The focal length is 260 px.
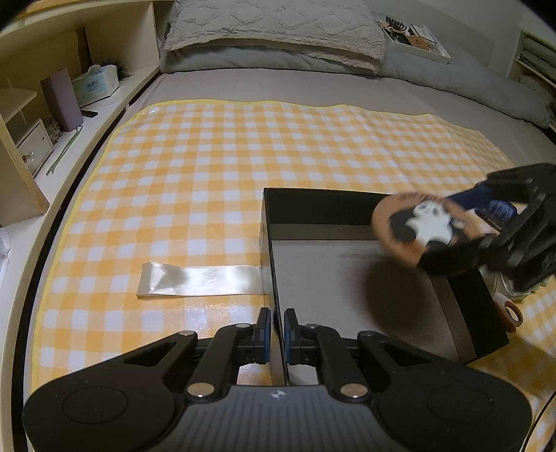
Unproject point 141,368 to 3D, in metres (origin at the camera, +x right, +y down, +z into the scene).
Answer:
(-0.041, 0.034, 0.064)

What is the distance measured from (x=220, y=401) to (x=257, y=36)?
2.860ft

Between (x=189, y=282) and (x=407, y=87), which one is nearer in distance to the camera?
(x=189, y=282)

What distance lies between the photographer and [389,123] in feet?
1.66

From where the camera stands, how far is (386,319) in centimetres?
23.1

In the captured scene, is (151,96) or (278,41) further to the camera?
(278,41)

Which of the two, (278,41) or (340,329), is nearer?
(340,329)

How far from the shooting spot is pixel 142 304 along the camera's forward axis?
0.699ft

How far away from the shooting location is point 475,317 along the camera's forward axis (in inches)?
7.77

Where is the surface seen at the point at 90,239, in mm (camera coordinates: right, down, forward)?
(-221, -17, 246)

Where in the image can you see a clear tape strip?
(198,280)

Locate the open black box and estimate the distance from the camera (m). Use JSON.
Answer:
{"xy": [348, 271], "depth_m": 0.261}

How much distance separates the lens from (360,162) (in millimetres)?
403

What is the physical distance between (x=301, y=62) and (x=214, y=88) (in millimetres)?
347

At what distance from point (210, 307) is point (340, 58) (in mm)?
874

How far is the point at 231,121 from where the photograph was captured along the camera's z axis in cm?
43.5

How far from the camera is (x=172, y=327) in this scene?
8.10 inches

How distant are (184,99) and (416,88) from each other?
0.82 meters

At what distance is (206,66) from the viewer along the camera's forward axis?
643 millimetres
